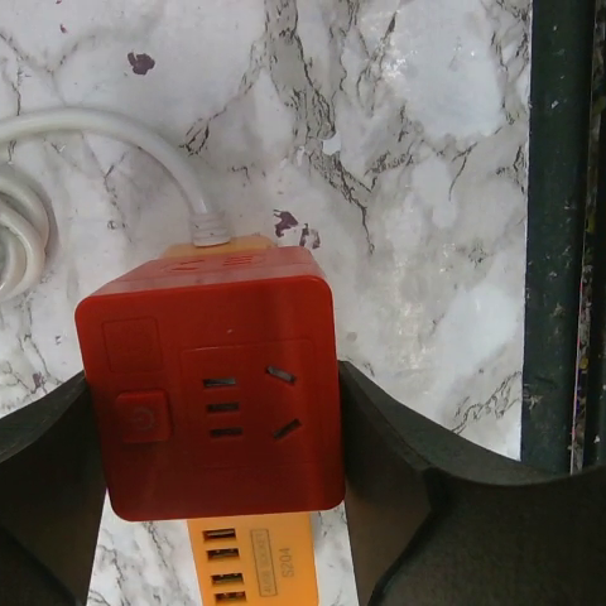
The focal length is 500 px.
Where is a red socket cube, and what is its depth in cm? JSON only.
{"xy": [212, 328], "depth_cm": 11.1}
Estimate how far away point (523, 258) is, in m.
0.193
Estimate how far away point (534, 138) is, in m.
0.186
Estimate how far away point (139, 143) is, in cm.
18.7
